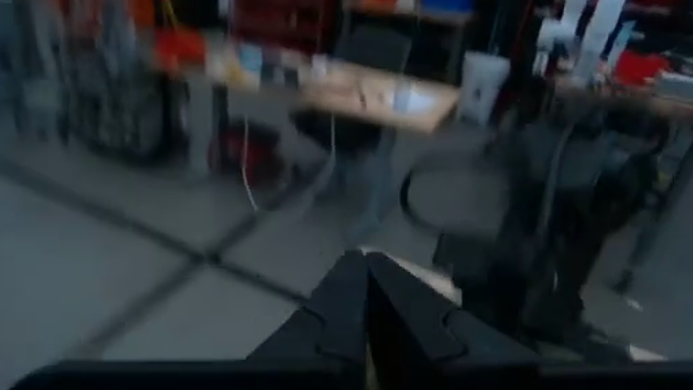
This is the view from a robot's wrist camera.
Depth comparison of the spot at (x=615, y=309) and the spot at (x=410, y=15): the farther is the spot at (x=410, y=15).
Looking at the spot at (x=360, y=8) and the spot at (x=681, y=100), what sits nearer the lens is the spot at (x=681, y=100).
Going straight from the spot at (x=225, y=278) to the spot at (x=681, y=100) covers 2.42 meters.
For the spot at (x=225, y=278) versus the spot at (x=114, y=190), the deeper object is the spot at (x=114, y=190).
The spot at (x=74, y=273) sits 2.15 meters from the camera.
